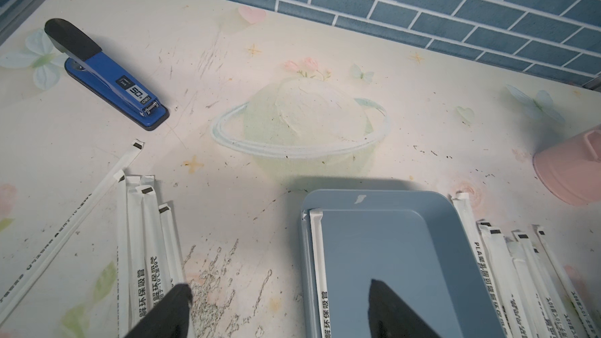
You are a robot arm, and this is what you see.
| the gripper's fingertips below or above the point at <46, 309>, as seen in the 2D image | above |
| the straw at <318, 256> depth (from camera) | 24.1 cm |
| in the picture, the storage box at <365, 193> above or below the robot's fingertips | above |
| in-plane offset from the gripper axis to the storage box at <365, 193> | 9.9 cm to the right, 6.3 cm down |
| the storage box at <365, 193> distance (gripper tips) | 18.9 cm |
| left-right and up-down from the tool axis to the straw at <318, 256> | 4.3 cm to the right, 11.0 cm down |
